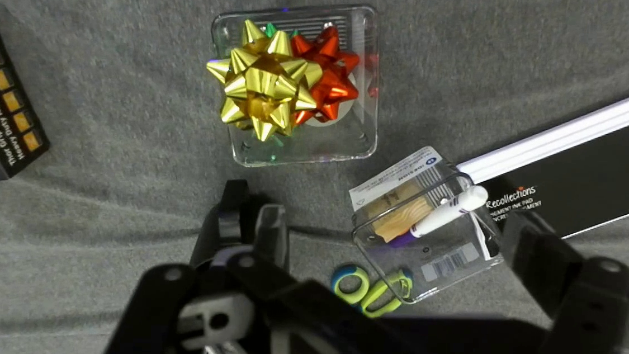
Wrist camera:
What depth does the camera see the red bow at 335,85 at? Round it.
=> 27 cm
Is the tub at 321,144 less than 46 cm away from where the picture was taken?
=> Yep
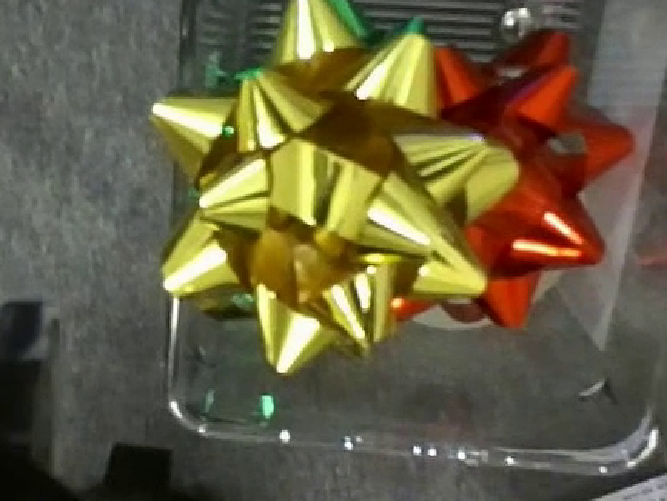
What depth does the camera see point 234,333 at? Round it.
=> 25 cm
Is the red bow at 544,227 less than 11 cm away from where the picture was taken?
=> Nope
